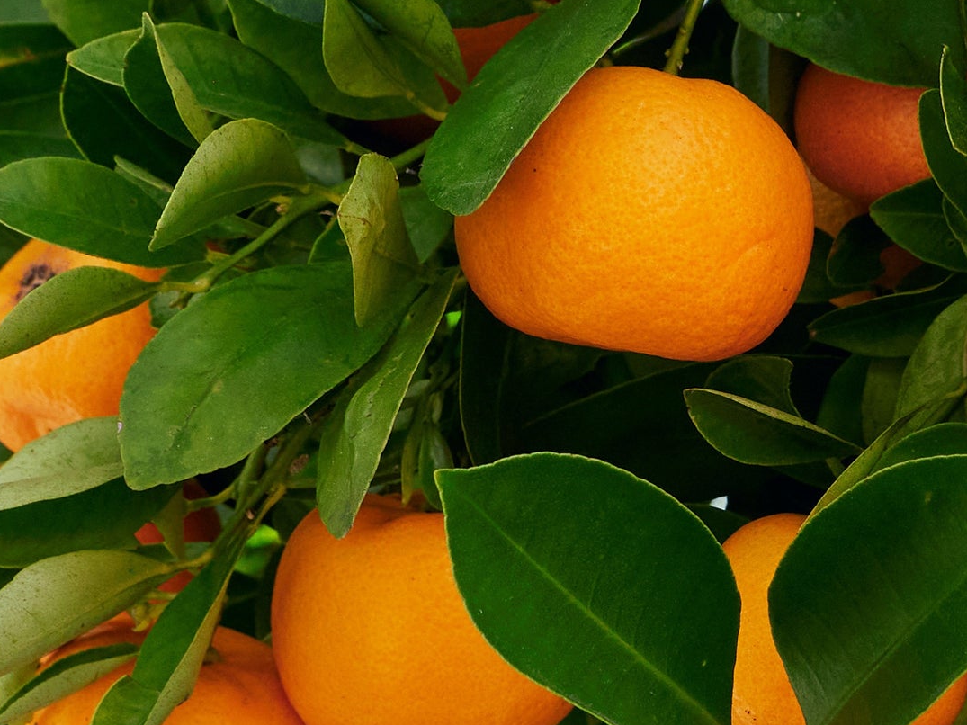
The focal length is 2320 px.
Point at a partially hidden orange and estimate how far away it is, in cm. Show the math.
Position in the image: (644, 221)
Edge pixels: (456, 247), (810, 199)
Apparent span = √((810 - 456)² + (247 - 199)²) = 357 px
Physical span ≈ 6.2 cm
Depth = focal length × physical span / apparent span = 2320 × 6.2 / 357 = 40.3 cm
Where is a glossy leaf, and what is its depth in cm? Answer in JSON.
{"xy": [600, 596], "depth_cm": 38.0}
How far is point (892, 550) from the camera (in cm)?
37.1
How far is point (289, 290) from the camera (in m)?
0.42
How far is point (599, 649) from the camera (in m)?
0.38
